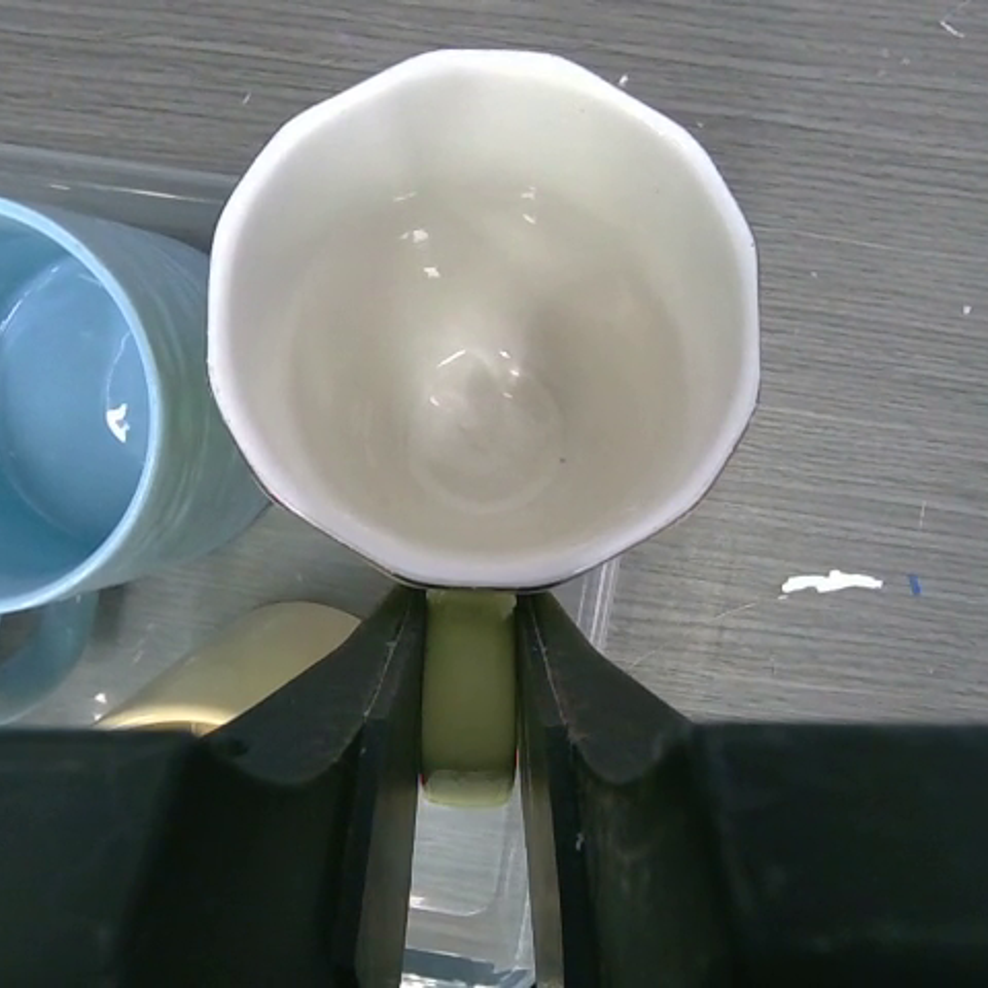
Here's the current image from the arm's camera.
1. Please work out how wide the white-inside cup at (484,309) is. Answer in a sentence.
In reality, the white-inside cup at (484,309) is 84 mm wide.
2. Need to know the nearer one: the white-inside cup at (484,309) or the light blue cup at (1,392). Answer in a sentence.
Comparing the white-inside cup at (484,309) and the light blue cup at (1,392), the smaller distance from the camera belongs to the white-inside cup.
